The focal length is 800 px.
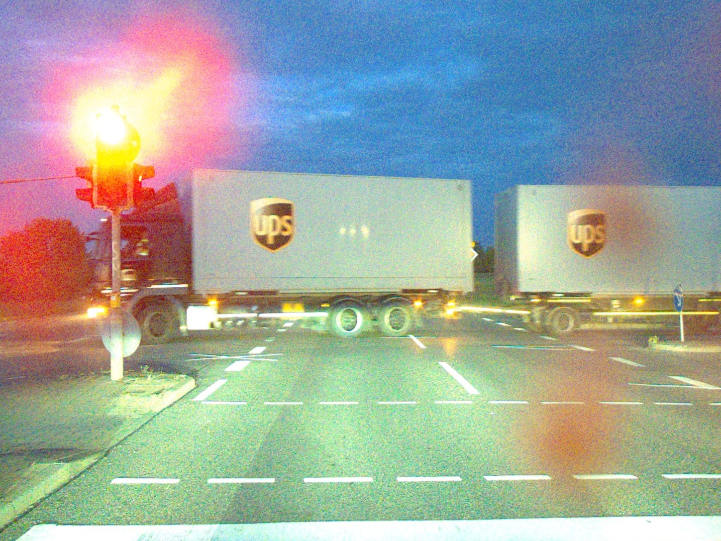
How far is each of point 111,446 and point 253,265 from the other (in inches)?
492

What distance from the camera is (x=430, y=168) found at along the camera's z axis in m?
21.0

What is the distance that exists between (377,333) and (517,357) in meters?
7.18

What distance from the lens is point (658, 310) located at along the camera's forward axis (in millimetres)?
22125

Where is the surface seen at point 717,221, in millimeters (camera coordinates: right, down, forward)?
(9866, -1295, 22226)

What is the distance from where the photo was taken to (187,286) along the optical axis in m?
19.1

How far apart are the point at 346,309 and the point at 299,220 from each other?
2454 millimetres

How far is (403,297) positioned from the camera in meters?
21.2

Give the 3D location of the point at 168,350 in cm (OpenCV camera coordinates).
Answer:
(-405, 161, 1694)

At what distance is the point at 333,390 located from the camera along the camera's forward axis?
10912mm

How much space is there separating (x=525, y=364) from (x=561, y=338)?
6.59 meters

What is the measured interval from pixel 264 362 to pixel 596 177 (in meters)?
11.9

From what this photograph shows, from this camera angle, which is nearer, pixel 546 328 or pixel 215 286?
pixel 215 286

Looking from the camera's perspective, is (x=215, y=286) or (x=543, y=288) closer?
(x=215, y=286)

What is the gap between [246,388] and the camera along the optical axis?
36.6 ft

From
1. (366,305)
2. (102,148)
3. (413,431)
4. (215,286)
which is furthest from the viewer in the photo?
(366,305)

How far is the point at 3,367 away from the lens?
47.0 ft

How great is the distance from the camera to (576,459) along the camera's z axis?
22.4 feet

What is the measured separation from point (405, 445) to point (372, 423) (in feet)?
4.00

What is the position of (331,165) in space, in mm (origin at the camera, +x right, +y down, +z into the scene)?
(-743, -2525, 20272)

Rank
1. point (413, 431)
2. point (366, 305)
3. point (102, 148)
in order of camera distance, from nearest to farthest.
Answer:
point (413, 431) < point (102, 148) < point (366, 305)

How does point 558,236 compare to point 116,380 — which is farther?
point 558,236

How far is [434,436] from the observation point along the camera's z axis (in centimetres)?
770
